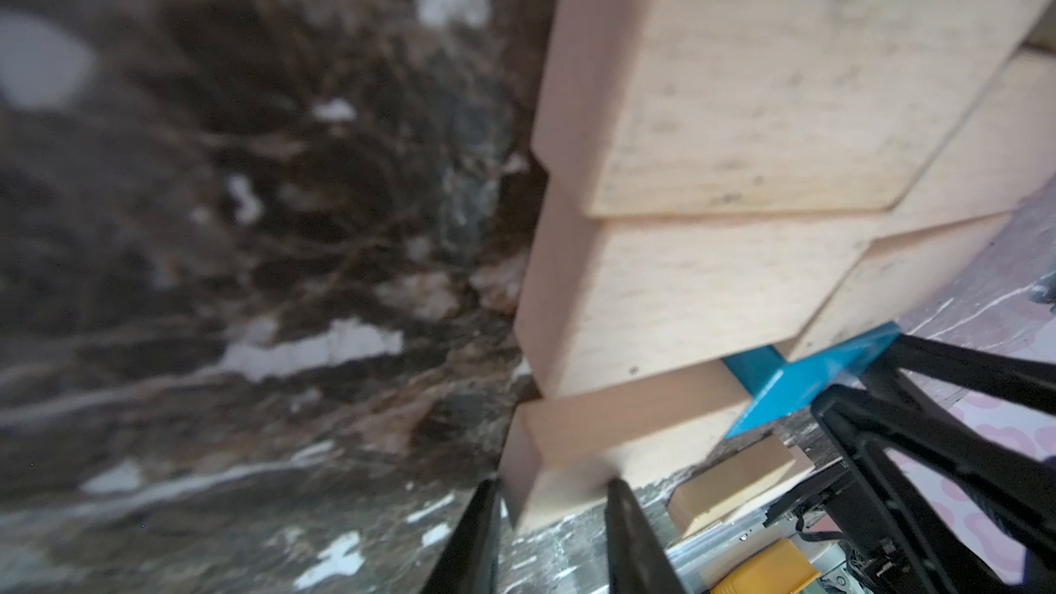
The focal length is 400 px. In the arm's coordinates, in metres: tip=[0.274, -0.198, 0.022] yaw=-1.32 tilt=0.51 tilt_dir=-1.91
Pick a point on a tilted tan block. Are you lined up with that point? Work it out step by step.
Tilted tan block: pixel (613, 433)
Spot straight below the gripper: (555, 502)
Offset right in the picture ≈ 0.013 m
Offset up in the picture ≈ 0.025 m
Picture right, in the arm's axes = (cos(yaw), sin(yaw)) = (cos(-1.32), sin(-1.32)) = (0.248, -0.969)
Picture up, in the arm's axes = (-sin(yaw), cos(yaw)) = (0.969, 0.248)
Move = offset right × picture right + offset up × picture up = 0.013 × (0.248, -0.969) + 0.025 × (0.969, 0.248) = (0.027, -0.006) m
Target = tip + move = (0.274, -0.198) + (0.027, -0.006) = (0.301, -0.204) m
Distance to move = √(0.027² + (-0.006)²) = 0.028 m
Lined up (within 0.02 m)? 0.028 ≥ 0.02, so no
